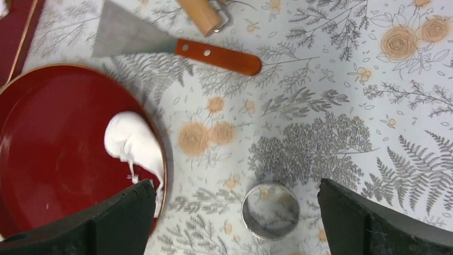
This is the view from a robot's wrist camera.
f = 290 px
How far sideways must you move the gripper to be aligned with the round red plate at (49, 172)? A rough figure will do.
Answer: Something like 28 cm to the left.
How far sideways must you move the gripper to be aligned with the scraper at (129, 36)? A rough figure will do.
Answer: Something like 15 cm to the left.
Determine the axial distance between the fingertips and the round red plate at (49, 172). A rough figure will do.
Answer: Roughly 16 cm.
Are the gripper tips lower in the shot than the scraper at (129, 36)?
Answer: Yes.
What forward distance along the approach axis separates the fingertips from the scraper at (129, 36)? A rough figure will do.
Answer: Approx. 29 cm.
